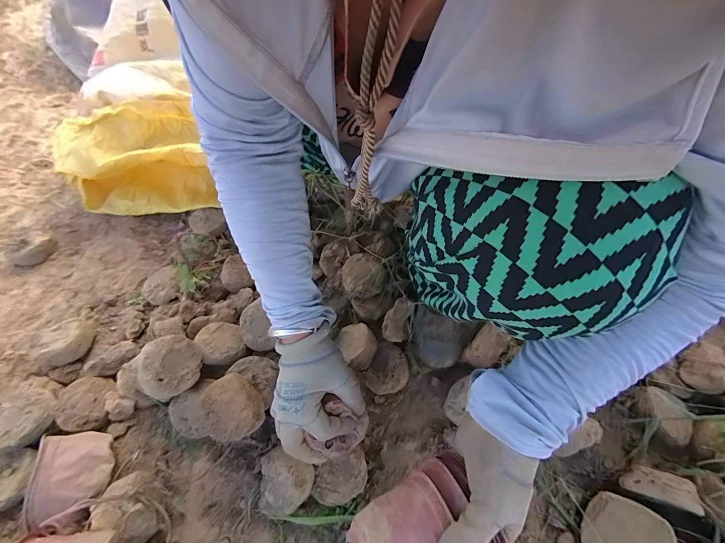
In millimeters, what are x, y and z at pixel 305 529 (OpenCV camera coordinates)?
(-69, 310, 394)

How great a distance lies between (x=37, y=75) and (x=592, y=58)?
66.11 inches

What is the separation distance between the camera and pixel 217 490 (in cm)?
41.6

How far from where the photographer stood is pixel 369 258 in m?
0.525

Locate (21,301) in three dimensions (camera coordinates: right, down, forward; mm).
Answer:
(-611, 54, 594)

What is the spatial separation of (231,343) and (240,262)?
14.9 centimetres

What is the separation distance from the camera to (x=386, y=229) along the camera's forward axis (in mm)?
581

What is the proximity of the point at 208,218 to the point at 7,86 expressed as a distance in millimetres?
1102

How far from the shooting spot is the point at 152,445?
0.446m

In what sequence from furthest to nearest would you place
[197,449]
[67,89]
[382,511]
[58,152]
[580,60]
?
[67,89] > [58,152] > [197,449] > [382,511] > [580,60]

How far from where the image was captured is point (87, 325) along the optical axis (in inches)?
20.54

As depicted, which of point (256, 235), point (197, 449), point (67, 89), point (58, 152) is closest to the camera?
point (256, 235)

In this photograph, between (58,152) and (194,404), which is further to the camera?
(58,152)

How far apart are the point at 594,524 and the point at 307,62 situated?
520mm

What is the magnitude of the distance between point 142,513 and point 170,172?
622 mm

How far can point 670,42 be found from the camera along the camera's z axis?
4.25 inches

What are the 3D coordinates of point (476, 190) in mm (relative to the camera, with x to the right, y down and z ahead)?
(61, -43, 175)

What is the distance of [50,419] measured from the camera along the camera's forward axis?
0.436 meters

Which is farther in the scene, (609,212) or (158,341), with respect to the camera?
(158,341)

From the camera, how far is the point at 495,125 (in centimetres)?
14.6

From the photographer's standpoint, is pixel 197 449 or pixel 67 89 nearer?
pixel 197 449

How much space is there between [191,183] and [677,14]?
2.504 ft

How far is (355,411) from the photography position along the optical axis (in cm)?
35.6
